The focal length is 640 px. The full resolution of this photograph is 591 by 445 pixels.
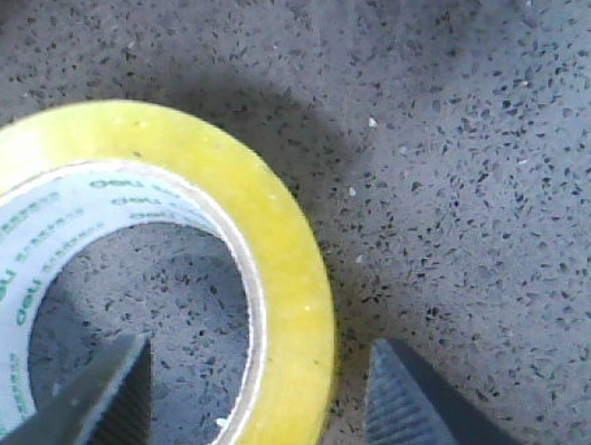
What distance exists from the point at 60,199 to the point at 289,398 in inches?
3.16

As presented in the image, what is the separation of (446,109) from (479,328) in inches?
2.71

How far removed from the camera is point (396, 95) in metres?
0.21

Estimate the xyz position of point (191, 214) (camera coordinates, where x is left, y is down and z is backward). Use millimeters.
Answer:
(29, -2, -174)

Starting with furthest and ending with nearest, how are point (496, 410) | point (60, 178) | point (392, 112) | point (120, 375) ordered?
1. point (392, 112)
2. point (496, 410)
3. point (60, 178)
4. point (120, 375)

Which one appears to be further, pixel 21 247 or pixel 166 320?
pixel 166 320

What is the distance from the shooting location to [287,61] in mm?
216

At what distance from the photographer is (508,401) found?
183 mm

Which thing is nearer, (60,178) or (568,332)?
(60,178)

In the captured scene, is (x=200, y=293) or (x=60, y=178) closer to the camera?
(x=60, y=178)

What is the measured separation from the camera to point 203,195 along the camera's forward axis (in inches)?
6.14

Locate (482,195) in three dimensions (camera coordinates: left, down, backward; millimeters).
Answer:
(-57, -8, -199)

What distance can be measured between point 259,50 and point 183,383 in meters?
0.11

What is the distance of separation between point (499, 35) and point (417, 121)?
0.04 m

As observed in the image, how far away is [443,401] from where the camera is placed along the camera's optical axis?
9.2 cm

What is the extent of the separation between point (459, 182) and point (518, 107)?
1.22 inches

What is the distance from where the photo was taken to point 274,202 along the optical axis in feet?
0.50

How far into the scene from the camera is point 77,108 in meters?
0.16

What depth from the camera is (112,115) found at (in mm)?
161

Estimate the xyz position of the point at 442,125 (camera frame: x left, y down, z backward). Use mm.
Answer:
(-46, -30, -206)

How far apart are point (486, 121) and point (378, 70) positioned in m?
0.04

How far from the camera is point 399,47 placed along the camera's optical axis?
0.21 m

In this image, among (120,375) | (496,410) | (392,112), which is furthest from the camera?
(392,112)
